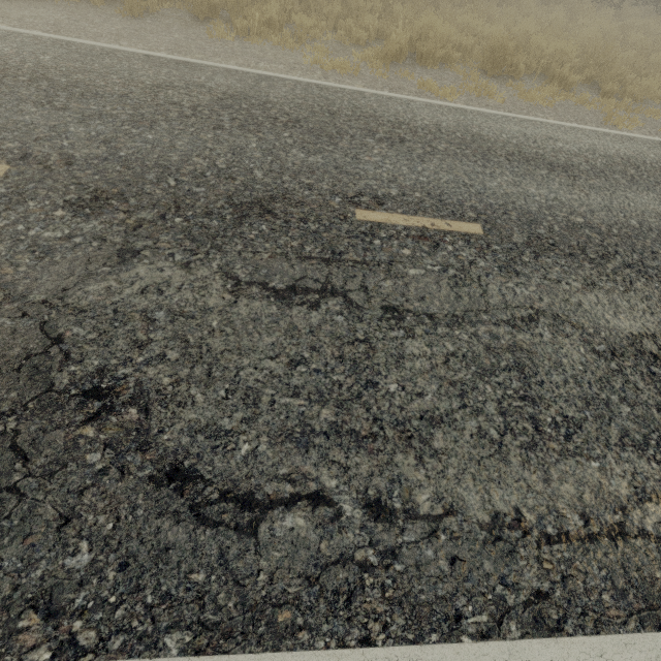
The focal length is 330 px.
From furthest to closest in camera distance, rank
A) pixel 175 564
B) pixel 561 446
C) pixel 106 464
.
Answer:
pixel 561 446
pixel 106 464
pixel 175 564

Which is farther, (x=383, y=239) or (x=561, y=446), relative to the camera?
(x=383, y=239)

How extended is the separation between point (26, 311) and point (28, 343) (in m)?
0.29

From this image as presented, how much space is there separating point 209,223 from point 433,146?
3553 mm

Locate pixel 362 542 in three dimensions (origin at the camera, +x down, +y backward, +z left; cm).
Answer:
(132, -206, -20)

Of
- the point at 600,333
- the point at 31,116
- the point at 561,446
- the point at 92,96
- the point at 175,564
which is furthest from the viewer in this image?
the point at 92,96

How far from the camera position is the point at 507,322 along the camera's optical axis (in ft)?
10.3

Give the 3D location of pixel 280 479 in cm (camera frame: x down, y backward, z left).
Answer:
(98, -217, 33)

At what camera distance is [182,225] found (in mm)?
3186

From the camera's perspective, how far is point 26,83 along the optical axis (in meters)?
4.18

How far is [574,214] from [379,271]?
3098 millimetres

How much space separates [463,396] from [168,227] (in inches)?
120

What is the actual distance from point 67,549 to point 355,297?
2.57 metres

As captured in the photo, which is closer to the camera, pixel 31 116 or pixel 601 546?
pixel 601 546

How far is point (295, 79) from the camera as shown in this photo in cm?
562

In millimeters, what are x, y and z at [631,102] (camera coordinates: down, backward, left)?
(-5246, -7613, -6935)

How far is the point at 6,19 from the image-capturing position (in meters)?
5.59

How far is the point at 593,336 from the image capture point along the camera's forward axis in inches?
127

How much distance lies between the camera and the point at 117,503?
197 centimetres

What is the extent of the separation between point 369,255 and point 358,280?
1.20ft

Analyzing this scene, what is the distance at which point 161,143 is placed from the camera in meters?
3.87

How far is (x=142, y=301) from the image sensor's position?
105 inches

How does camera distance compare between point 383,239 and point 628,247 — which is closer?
point 383,239
